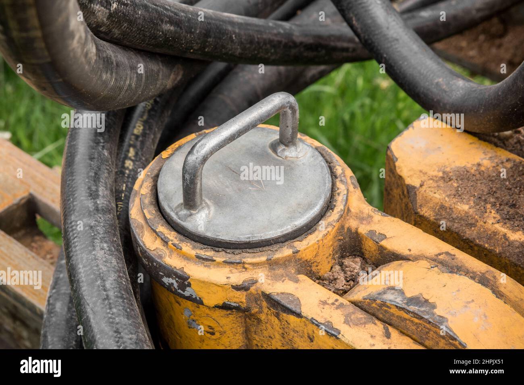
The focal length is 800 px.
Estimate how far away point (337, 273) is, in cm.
60.9
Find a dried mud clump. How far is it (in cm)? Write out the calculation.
Pixel: (344, 274)
Edge pixels: (324, 287), (366, 260)
Size in the image = sqrt((366 - 324)**2 + (287 - 260)**2) = 50 px
Physical size ~ 3.8 cm
Depth = focal length * physical size / size in the image = 800 * 3.8 / 50 = 60.8 cm
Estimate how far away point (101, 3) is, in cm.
55.3
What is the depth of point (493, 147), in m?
0.689
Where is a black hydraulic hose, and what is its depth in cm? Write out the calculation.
Pixel: (96, 238)
Edge pixels: (84, 112), (109, 346)
Size in the image = sqrt((109 - 84)**2 + (346 - 112)**2) = 235 px
Physical size ~ 17.5 cm
Depth = focal length * physical size / size in the image = 800 * 17.5 / 235 = 59.6 cm
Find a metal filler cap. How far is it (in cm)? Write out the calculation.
Pixel: (246, 181)
Edge pixels: (160, 208), (322, 156)
Size in the image = sqrt((322 - 160)**2 + (208 - 156)**2) = 170 px
Physical size ~ 12.7 cm
Depth = focal length * physical size / size in the image = 800 * 12.7 / 170 = 59.8 cm
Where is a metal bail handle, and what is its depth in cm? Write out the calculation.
Pixel: (234, 133)
Edge pixels: (183, 180), (297, 104)
Size in the image = sqrt((297 - 183)**2 + (180 - 104)**2) = 137 px
Physical size ~ 9.7 cm
Depth = focal length * physical size / size in the image = 800 * 9.7 / 137 = 56.6 cm
